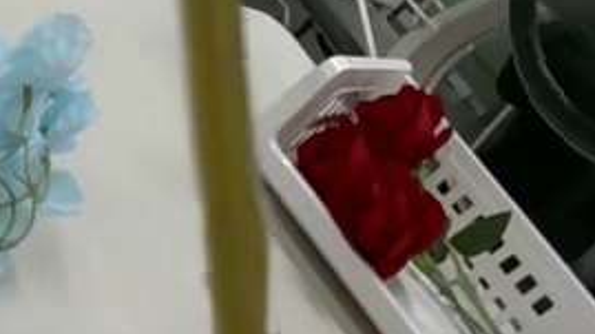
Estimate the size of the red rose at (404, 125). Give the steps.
True size ≈ 6.5 cm
Edge pixels: (393, 96), (419, 162)
Size in pixels = √((419 − 393)² + (162 − 96)²) = 71 px
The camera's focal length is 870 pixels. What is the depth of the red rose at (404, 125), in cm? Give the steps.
Distance from the camera = focal length × true size / size in pixels = 870 × 6.5 / 71 = 79.6 cm
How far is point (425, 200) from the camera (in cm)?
68.5
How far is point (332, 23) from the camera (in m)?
2.709
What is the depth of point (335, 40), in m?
2.693
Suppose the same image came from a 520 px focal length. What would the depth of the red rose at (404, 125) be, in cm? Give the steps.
Distance from the camera = focal length × true size / size in pixels = 520 × 6.5 / 71 = 47.6 cm
